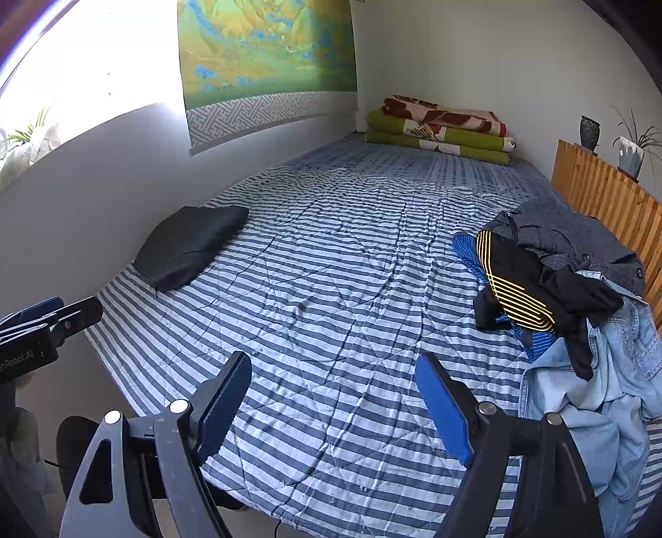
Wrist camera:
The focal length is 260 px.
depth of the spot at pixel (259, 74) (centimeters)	68.6
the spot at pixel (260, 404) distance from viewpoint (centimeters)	27.8
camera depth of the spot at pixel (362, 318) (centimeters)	36.8
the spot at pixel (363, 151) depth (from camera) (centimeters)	110.5
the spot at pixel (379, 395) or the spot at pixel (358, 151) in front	spot at pixel (379, 395)
